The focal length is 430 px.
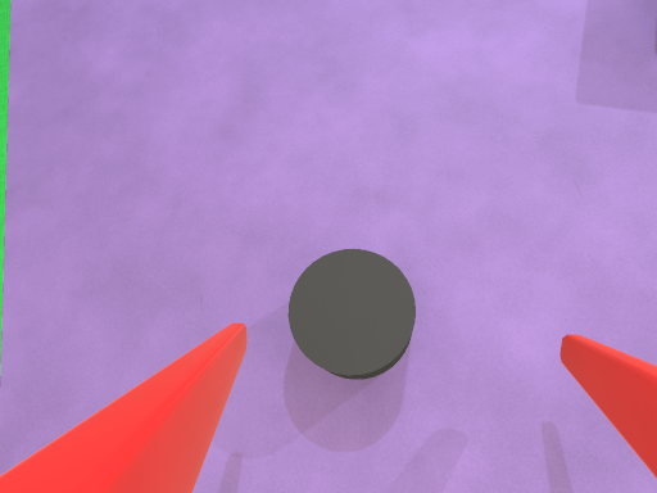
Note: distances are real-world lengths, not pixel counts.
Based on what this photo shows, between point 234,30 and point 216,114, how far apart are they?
5.7cm

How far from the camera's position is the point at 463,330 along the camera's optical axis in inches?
6.46

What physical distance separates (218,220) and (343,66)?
0.331 feet

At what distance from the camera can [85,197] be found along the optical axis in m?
0.211

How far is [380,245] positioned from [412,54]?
0.104 metres

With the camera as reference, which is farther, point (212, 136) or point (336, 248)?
point (212, 136)

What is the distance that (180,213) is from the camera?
0.200 m

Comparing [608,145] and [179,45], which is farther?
[179,45]

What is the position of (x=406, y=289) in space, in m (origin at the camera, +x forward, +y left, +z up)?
(0.149, -0.027, -0.015)

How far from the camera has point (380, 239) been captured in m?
0.182

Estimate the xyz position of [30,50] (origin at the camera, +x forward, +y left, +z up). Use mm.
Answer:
(255, 178, 117)

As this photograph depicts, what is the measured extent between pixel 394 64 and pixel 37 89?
0.200m

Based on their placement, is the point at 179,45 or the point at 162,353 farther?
the point at 179,45

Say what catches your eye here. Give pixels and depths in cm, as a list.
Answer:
- cylinder [352, 313]: 14.9 cm

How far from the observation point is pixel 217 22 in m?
0.242

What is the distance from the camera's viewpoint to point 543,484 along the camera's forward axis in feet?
0.470

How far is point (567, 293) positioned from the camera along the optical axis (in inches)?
6.44

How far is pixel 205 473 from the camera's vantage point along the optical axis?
15.9 cm
